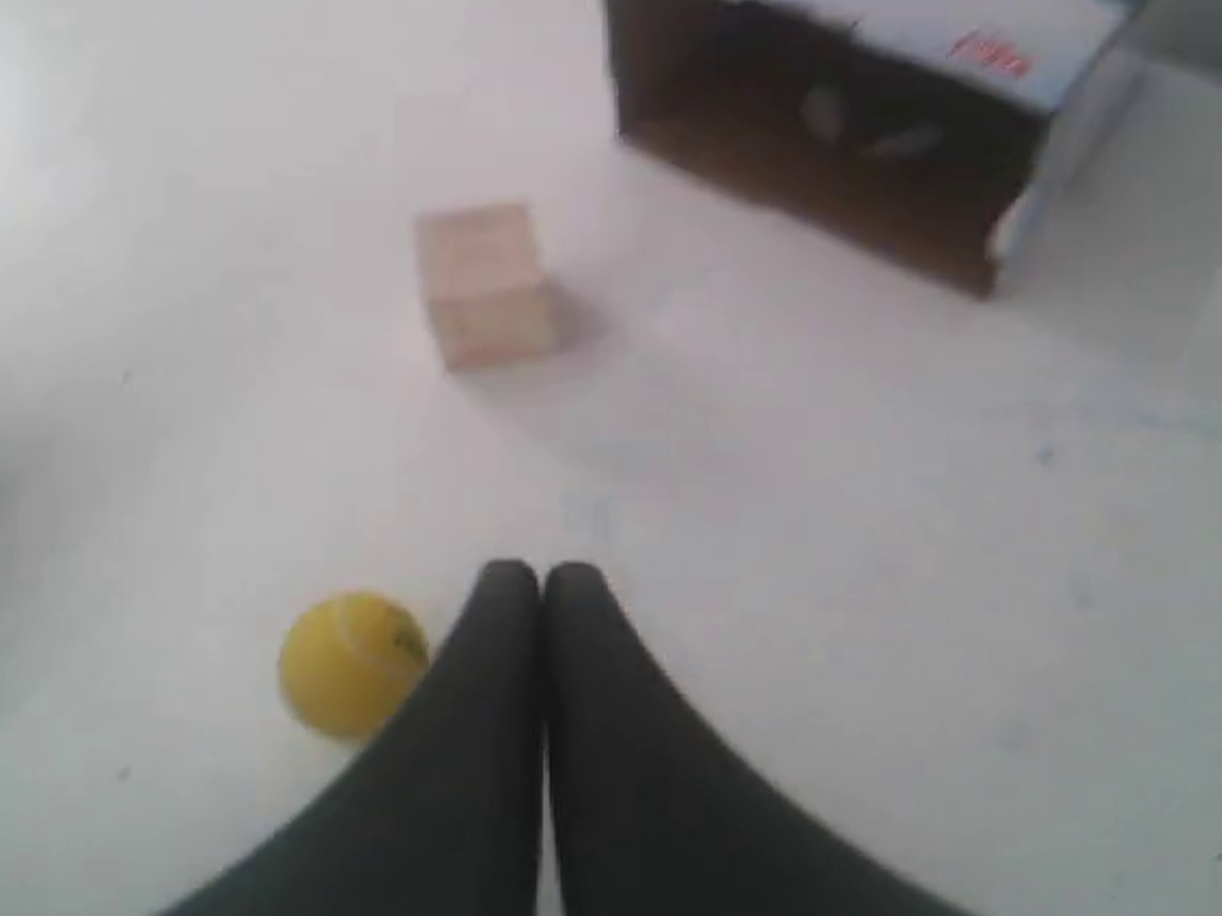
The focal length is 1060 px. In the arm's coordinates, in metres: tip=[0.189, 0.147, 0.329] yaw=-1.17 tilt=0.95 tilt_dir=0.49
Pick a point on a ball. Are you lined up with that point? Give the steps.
Ball: pixel (348, 664)
Spot straight below the gripper: below the image
Gap right in the image ~ -0.103 m
Gap up in the image ~ 0.098 m
Image right, in the arm's axes = (cos(yaw), sin(yaw)) = (cos(-1.17), sin(-1.17)) = (0.390, -0.921)
Image up, in the arm's axes = (-sin(yaw), cos(yaw)) = (0.921, 0.390)
Move = gap right * image right + gap up * image up = -0.103 * (0.390, -0.921) + 0.098 * (0.921, 0.390) = (0.050, 0.133) m
New position = tip + move = (0.189, 0.147) + (0.050, 0.133) = (0.239, 0.280) m
Distance to move = sqrt(0.050**2 + 0.133**2) = 0.142 m
Lined up (within 0.02 m)? 0.142 >= 0.02, so no
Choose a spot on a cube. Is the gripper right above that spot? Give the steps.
Cube: pixel (488, 285)
Spot straight below the gripper: below the image
Gap right in the image ~ -0.049 m
Gap up in the image ~ 0.276 m
Image right, in the arm's axes = (cos(yaw), sin(yaw)) = (cos(-1.17), sin(-1.17)) = (0.390, -0.921)
Image up, in the arm's axes = (-sin(yaw), cos(yaw)) = (0.921, 0.390)
Move = gap right * image right + gap up * image up = -0.049 * (0.390, -0.921) + 0.276 * (0.921, 0.390) = (0.235, 0.153) m
New position = tip + move = (0.189, 0.147) + (0.235, 0.153) = (0.424, 0.300) m
Distance to move = sqrt(0.235**2 + 0.153**2) = 0.280 m
Lined up (within 0.02 m)? 0.280 >= 0.02, so no
